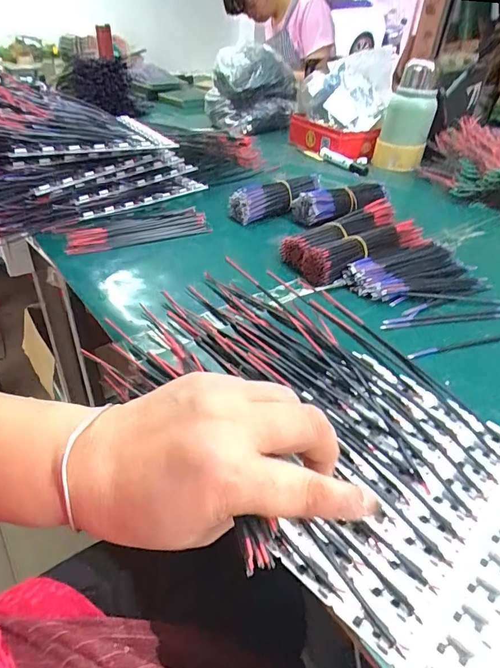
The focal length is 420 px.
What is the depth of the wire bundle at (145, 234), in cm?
59.3
